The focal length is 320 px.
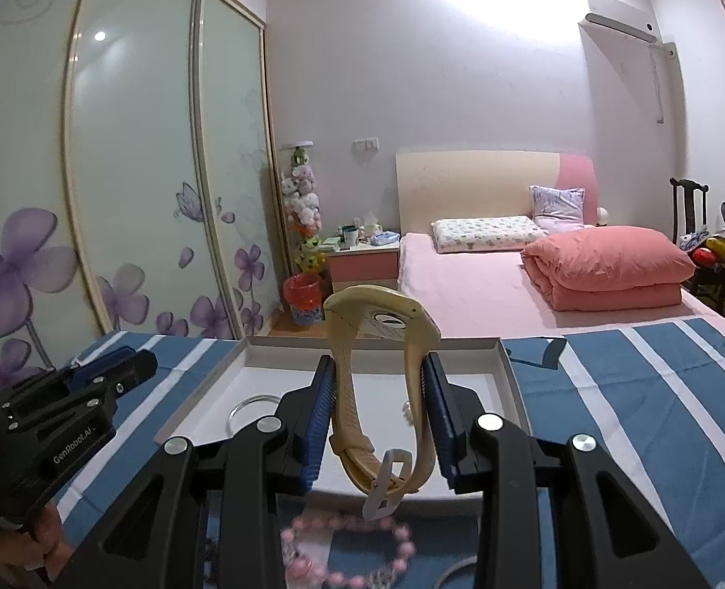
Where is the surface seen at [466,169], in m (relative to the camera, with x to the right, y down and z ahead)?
(0.699, -0.841, 1.956)

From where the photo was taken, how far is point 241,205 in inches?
70.02

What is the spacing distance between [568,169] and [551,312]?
56.84 inches

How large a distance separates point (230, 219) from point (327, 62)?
1.351 meters

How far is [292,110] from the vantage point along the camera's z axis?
6.612ft

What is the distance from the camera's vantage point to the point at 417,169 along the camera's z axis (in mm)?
2018

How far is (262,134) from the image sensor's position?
1.997m

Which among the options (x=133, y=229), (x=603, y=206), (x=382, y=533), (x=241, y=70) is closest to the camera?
(x=382, y=533)

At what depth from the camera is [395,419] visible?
0.295 m

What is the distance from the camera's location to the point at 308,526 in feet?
0.608

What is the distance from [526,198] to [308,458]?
2287 millimetres

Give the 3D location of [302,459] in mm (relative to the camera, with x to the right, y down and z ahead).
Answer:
(-15, 40, 69)

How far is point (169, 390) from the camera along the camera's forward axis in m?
0.360

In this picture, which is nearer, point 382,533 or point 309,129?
point 382,533

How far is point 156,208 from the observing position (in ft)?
3.637

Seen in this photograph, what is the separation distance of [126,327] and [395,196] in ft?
6.030

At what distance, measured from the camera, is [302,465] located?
0.067 metres

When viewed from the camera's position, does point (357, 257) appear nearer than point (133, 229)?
No

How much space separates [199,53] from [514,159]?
206.3 cm

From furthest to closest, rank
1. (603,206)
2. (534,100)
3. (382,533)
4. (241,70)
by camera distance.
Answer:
(603,206), (534,100), (241,70), (382,533)

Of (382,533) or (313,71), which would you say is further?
(313,71)

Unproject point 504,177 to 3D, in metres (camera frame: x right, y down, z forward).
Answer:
(0.967, -0.796, 1.916)

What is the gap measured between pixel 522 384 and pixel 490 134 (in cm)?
210.2
